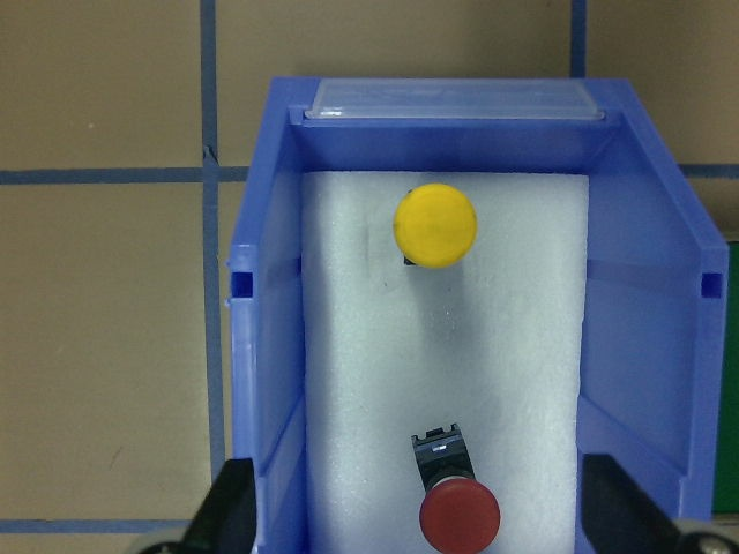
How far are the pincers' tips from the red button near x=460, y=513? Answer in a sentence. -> Right now, the red button near x=460, y=513 is 11.2 cm from the gripper tips.
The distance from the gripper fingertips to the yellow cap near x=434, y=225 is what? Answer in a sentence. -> The gap from the gripper tips to the yellow cap near x=434, y=225 is around 11.5 cm.
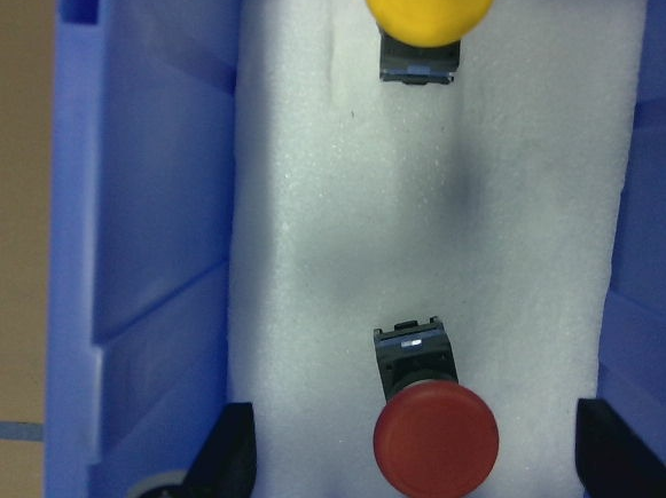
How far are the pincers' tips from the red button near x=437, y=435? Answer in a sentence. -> Right now, the red button near x=437, y=435 is 1.0 cm from the gripper tips.
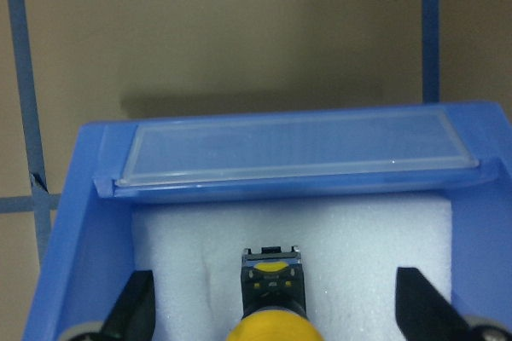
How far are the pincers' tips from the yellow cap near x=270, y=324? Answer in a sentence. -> Right now, the yellow cap near x=270, y=324 is 2.6 cm from the gripper tips.
